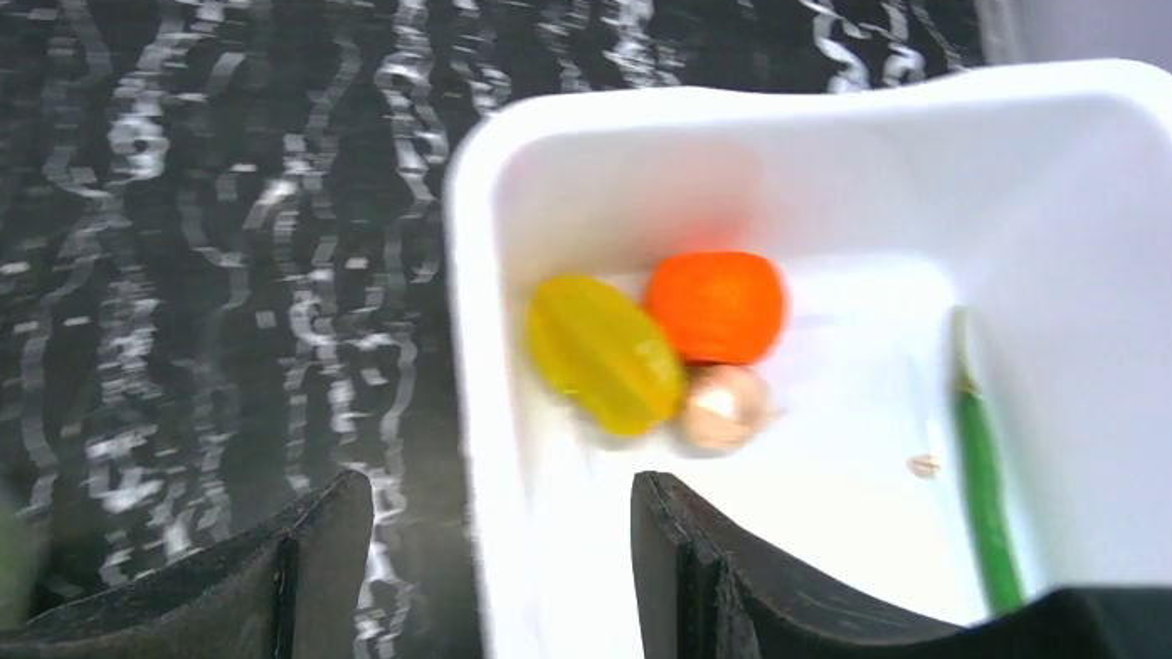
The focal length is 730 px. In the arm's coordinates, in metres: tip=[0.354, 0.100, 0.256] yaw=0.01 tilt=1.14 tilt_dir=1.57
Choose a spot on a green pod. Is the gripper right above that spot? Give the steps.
Green pod: pixel (987, 478)
Going straight down, the gripper lands at: (501, 526)
Gap right in the image ≈ 0.261 m
Gap up in the image ≈ 0.036 m
Image right, in the arm's axes = (cos(yaw), sin(yaw)) = (cos(0.01), sin(0.01)) = (1.000, 0.010)
Image up, in the arm's axes = (-sin(yaw), cos(yaw)) = (-0.010, 1.000)
Move = gap right × image right + gap up × image up = 0.261 × (1.000, 0.010) + 0.036 × (-0.010, 1.000) = (0.261, 0.039) m
New position = tip + move = (0.354, 0.100) + (0.261, 0.039) = (0.615, 0.139) m
Length of the move = √(0.261² + 0.039²) = 0.264 m
Lined up (within 0.02 m)? 0.264 ≥ 0.02, so no
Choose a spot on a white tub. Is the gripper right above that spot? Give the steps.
White tub: pixel (1139, 293)
Going straight down, the gripper lands at: (501, 526)
Gap right in the image ≈ 0.276 m
Gap up in the image ≈ 0.102 m
Image right, in the arm's axes = (cos(yaw), sin(yaw)) = (cos(0.01), sin(0.01)) = (1.000, 0.010)
Image up, in the arm's axes = (-sin(yaw), cos(yaw)) = (-0.010, 1.000)
Move = gap right × image right + gap up × image up = 0.276 × (1.000, 0.010) + 0.102 × (-0.010, 1.000) = (0.275, 0.105) m
New position = tip + move = (0.354, 0.100) + (0.275, 0.105) = (0.629, 0.205) m
Length of the move = √(0.275² + 0.105²) = 0.294 m
Lined up (within 0.02 m)? 0.294 ≥ 0.02, so no
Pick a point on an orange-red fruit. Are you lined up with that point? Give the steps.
Orange-red fruit: pixel (717, 303)
Going straight down, the gripper lands at: (501, 526)
Gap right in the image ≈ 0.102 m
Gap up in the image ≈ 0.112 m
Image right, in the arm's axes = (cos(yaw), sin(yaw)) = (cos(0.01), sin(0.01)) = (1.000, 0.010)
Image up, in the arm's axes = (-sin(yaw), cos(yaw)) = (-0.010, 1.000)
Move = gap right × image right + gap up × image up = 0.102 × (1.000, 0.010) + 0.112 × (-0.010, 1.000) = (0.101, 0.113) m
New position = tip + move = (0.354, 0.100) + (0.101, 0.113) = (0.455, 0.213) m
Length of the move = √(0.101² + 0.113²) = 0.152 m
Lined up (within 0.02 m)? 0.152 ≥ 0.02, so no
